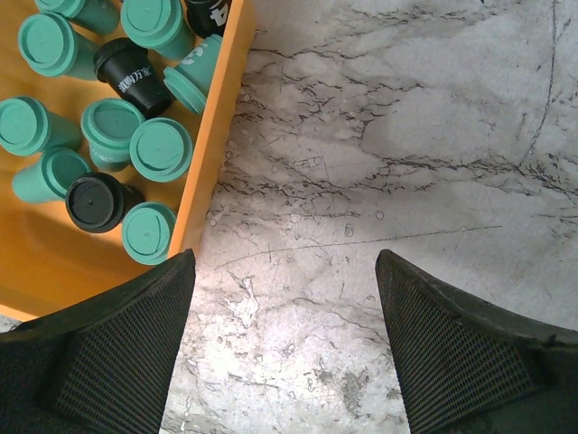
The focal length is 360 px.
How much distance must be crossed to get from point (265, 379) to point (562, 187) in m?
0.227

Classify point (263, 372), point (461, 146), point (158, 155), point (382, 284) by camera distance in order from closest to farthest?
point (382, 284), point (158, 155), point (461, 146), point (263, 372)

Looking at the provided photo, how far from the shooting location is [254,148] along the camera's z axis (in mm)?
240

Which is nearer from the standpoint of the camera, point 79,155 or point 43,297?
point 43,297

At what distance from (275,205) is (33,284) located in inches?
6.24

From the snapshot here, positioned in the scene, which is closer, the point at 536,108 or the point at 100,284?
the point at 536,108

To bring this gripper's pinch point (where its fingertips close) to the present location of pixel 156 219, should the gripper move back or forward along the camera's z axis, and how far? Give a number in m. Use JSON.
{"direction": "forward", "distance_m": 0.052}

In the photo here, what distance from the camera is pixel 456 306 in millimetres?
86

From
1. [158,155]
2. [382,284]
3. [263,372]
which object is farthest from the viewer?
[263,372]

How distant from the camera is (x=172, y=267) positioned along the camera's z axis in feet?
0.403

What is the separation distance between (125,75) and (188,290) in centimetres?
15.0

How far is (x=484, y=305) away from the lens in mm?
88

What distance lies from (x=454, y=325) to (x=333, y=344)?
6.73 inches

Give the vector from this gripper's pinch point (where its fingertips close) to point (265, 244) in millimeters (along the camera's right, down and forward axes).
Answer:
(-12, -1, 92)

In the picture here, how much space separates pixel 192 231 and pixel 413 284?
0.427ft

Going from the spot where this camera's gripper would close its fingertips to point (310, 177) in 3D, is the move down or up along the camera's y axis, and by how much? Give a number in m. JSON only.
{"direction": "up", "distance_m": 0.045}

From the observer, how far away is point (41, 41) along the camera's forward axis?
0.207 metres

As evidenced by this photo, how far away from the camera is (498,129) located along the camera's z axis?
0.220 m

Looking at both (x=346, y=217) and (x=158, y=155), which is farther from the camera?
(x=346, y=217)

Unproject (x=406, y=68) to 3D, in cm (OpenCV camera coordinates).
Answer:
(7.4, -9.6, 22.5)

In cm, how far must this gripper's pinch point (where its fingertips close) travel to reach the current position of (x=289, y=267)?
9.2

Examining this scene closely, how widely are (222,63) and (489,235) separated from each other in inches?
7.37

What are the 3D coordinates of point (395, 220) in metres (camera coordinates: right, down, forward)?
(0.067, 0.001, 0.229)

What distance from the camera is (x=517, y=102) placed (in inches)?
8.57

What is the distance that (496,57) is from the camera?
0.716 feet

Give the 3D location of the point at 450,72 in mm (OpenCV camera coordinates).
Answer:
(101, -92, 222)

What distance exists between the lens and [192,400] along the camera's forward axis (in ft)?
0.824
